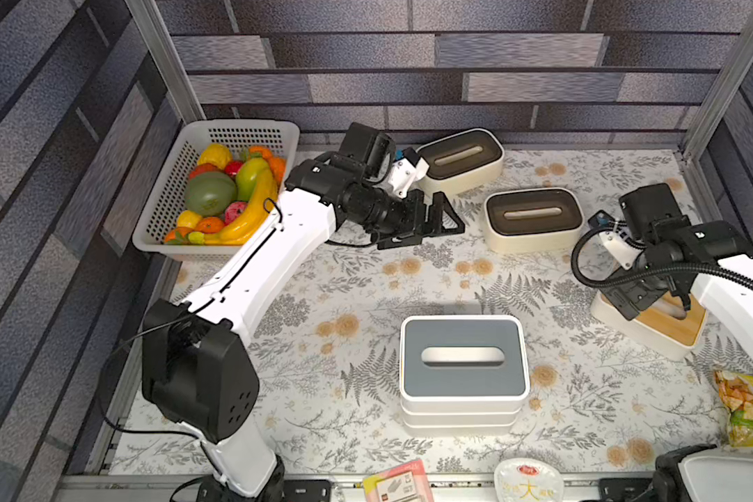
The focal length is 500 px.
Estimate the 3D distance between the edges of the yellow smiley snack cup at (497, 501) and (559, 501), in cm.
8.3
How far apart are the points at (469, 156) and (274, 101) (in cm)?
46.8
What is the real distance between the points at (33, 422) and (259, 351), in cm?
32.6
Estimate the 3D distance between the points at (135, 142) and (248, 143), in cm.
24.7
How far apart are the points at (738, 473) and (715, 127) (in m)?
0.861
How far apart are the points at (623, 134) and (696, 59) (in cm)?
24.2
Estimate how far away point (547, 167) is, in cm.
120.1
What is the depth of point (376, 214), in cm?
69.0
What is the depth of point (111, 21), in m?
0.902
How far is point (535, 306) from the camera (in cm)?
96.8
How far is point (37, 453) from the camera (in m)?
0.728
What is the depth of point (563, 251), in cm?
105.5
